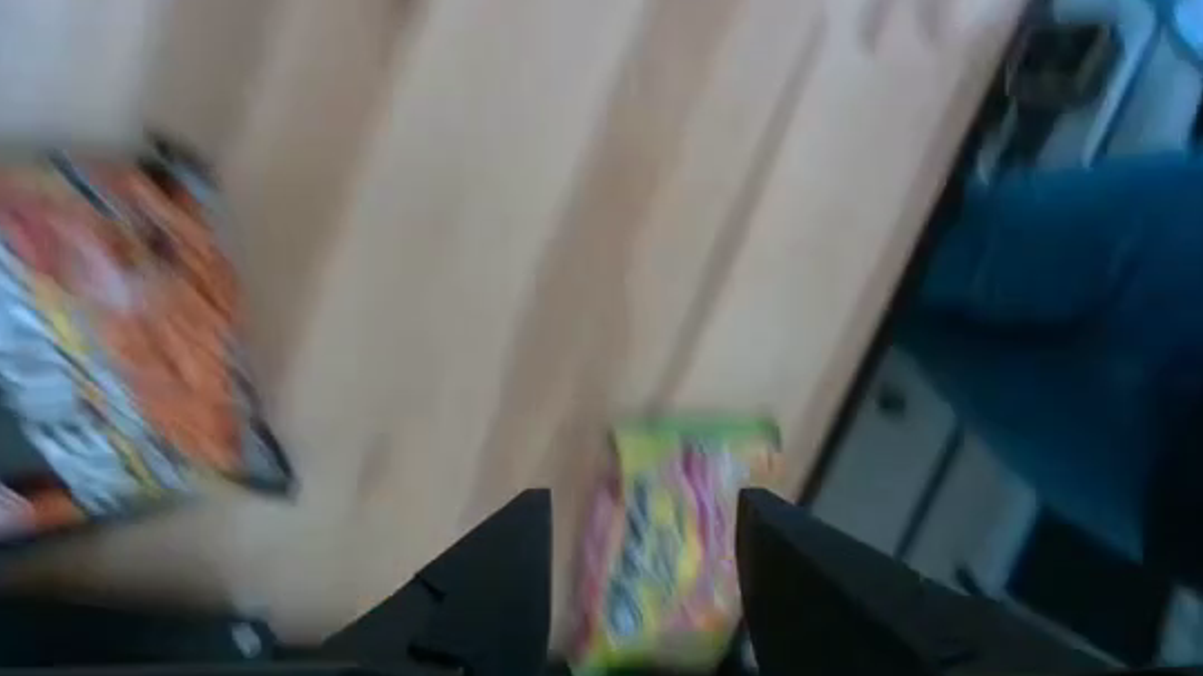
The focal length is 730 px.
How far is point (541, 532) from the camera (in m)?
0.091
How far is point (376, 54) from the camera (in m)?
0.273
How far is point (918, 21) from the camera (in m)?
0.401
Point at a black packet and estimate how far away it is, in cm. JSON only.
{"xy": [47, 371], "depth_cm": 21.7}
